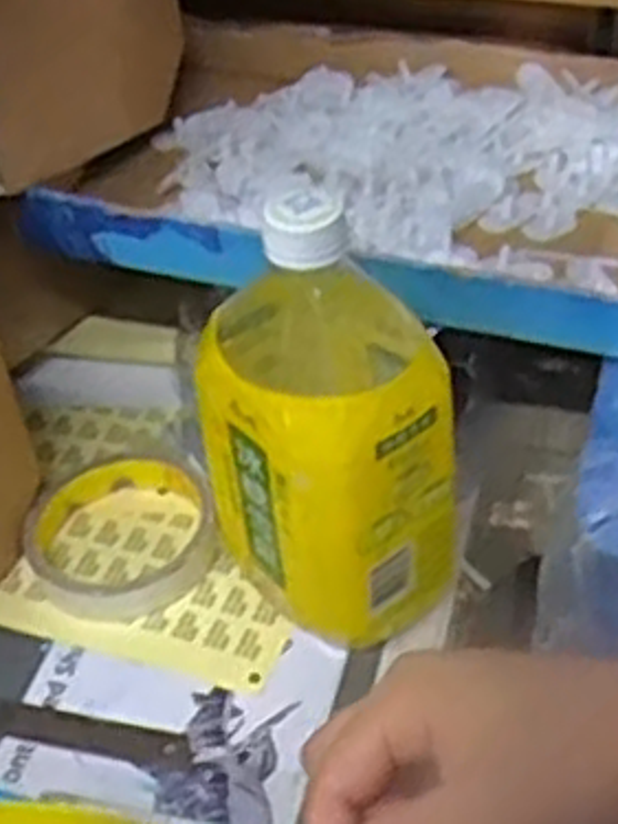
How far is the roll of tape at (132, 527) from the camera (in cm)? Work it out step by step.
Edges: (22, 537), (217, 537)
Physical size ≈ 8.9 cm
Size in the image = 217 - 22 = 195 px
Focal length ≈ 1220 px
Distance from the camera = focal length · physical size / size in the image = 1220 · 8.9 / 195 = 55.7 cm
